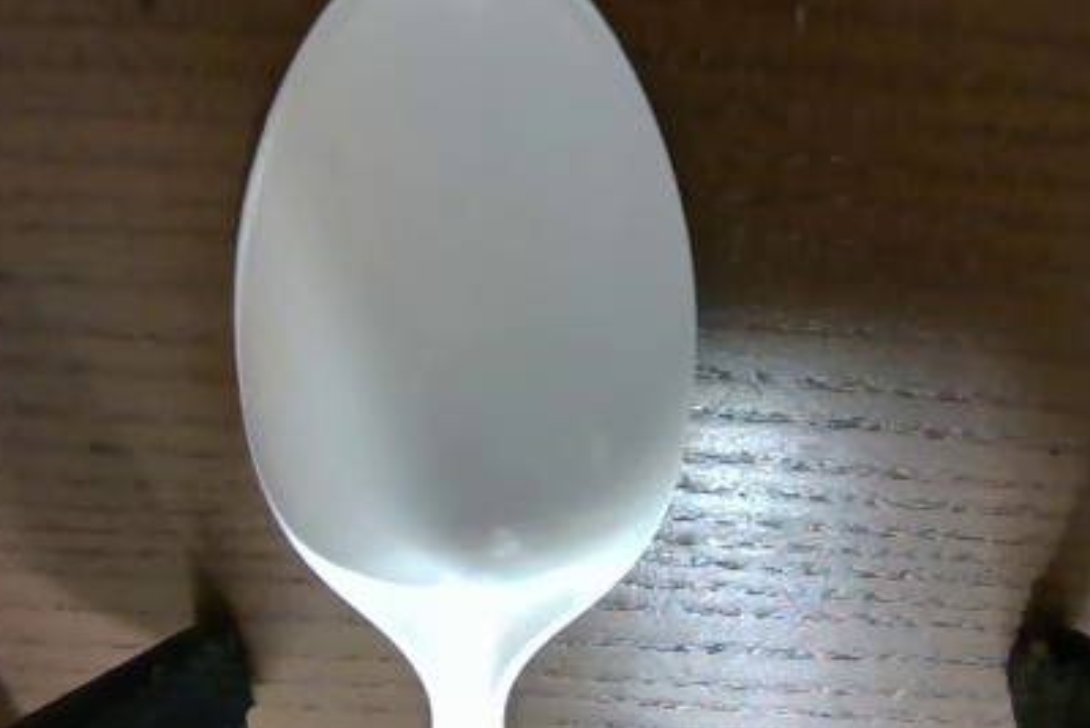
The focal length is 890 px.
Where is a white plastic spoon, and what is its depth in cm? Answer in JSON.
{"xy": [467, 304], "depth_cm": 6.8}
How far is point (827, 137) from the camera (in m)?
0.064
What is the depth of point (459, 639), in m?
0.089
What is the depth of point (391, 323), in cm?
6.8
